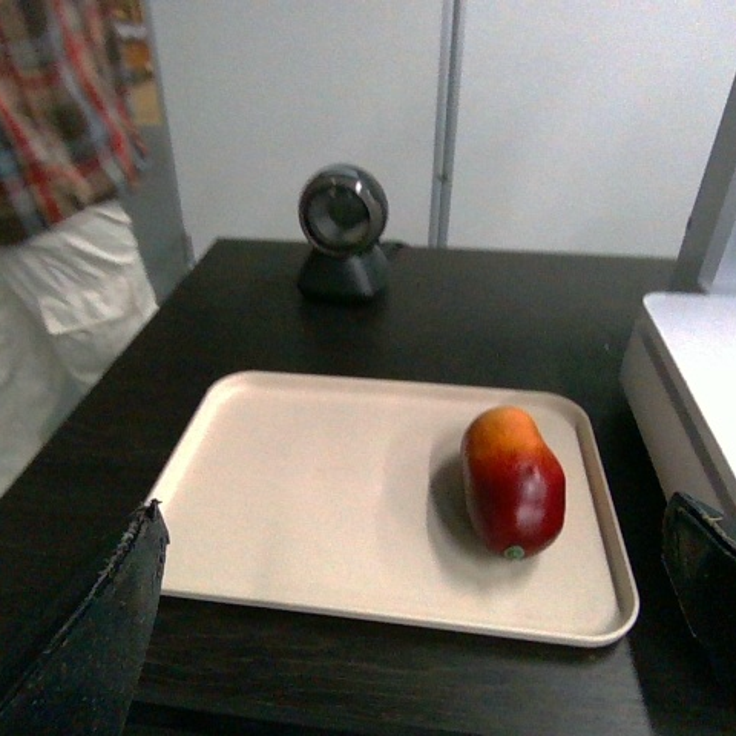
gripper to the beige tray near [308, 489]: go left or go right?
left
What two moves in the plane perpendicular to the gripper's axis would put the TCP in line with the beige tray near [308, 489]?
left: 1.6 inches / down: 8.4 inches
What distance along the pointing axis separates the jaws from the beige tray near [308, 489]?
10.1 inches
